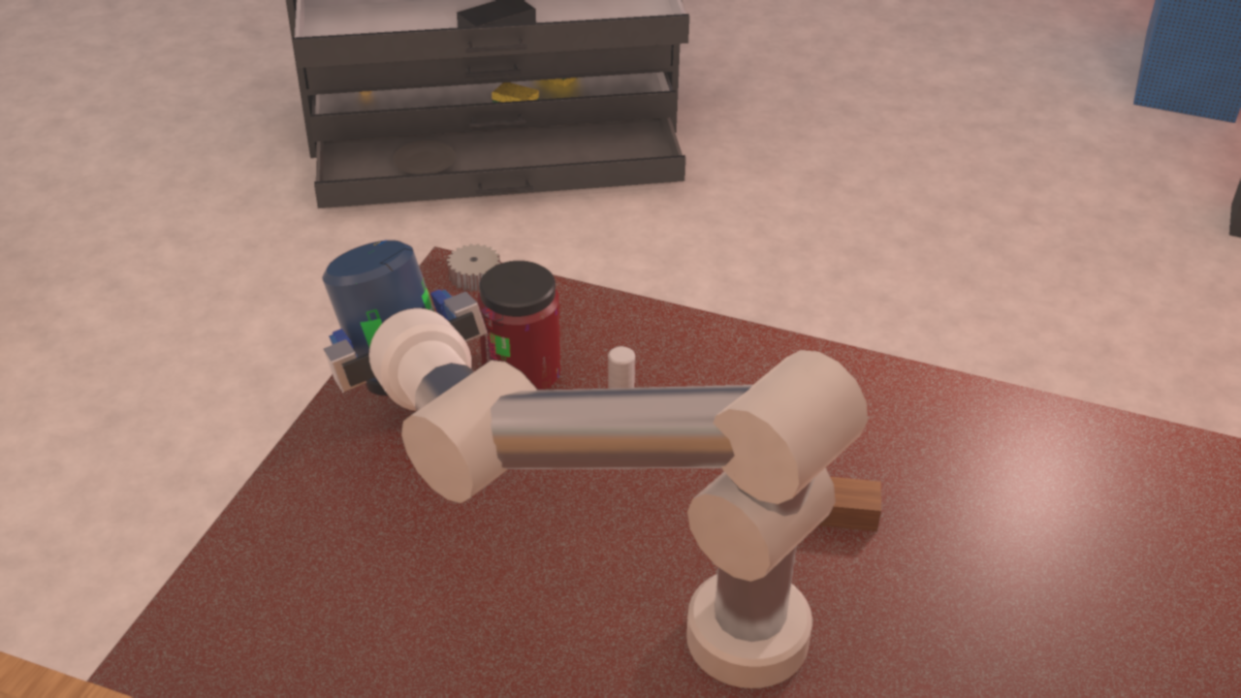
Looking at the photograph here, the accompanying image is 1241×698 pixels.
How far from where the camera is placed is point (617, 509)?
4.062ft

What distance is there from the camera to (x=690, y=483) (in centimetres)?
126.3

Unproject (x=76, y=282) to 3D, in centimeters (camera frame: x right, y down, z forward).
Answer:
(-112.6, -13.7, 292.6)

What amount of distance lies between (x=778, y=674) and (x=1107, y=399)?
179.3 cm

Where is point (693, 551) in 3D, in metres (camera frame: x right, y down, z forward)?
(0.062, 0.172, 1.202)

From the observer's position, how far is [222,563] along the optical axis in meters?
1.187

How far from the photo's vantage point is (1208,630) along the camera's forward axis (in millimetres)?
1143

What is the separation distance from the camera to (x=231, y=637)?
1129 mm

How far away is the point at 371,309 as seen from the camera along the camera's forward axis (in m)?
1.228

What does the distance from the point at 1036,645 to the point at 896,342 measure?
5.598 feet

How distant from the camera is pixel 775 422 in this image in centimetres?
91.5

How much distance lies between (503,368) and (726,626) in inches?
10.43

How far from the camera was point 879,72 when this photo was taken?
3622 millimetres

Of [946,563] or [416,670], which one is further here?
[946,563]

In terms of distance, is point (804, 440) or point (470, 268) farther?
point (470, 268)

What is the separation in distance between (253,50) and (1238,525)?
3010 millimetres

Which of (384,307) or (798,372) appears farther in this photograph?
(384,307)
